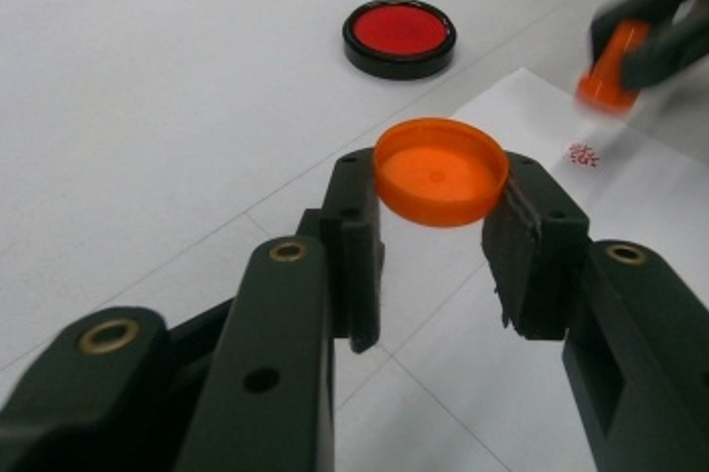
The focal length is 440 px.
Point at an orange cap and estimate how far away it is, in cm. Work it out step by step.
Location: (440, 171)
Edges: (375, 172), (507, 172)
Size in the image = 507 - 375 = 132 px
Actual size: about 3.1 cm
Distance from the camera = focal length * actual size / size in the image = 440 * 3.1 / 132 = 10.3 cm
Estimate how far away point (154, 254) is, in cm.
17.7
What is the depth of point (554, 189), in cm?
9.4
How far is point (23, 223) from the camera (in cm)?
18.2
